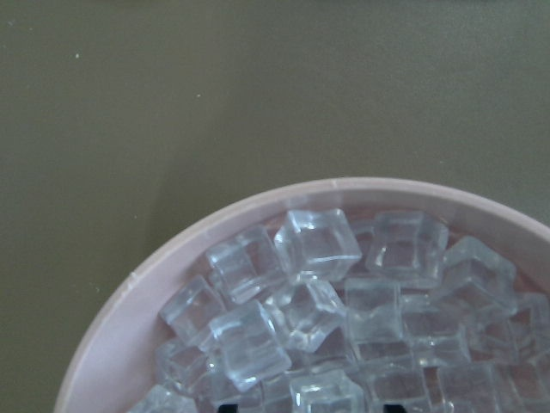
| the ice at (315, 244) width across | 30 mm |
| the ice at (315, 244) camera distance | 146 mm |
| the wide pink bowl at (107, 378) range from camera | 147 mm |
